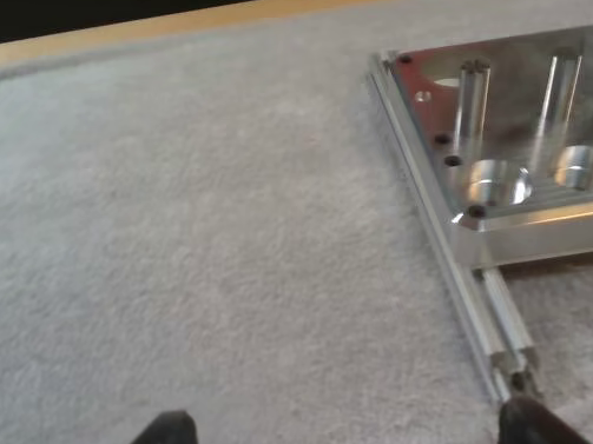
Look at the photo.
Measure how much further back point (x=130, y=132) is relative to point (x=468, y=253).
Answer: 172mm
From the camera, how far is point (x=246, y=100)?
Answer: 592mm
For this image, is point (x=329, y=344) less than 200mm away from the camera? Answer yes or no.
Answer: no
What is the distance between point (x=468, y=253) and point (x=329, y=344), measured point to point?
Answer: 93mm
What distance separates point (x=12, y=366) from the camera?
Answer: 413mm
depth of point (x=545, y=335)
Answer: 395mm
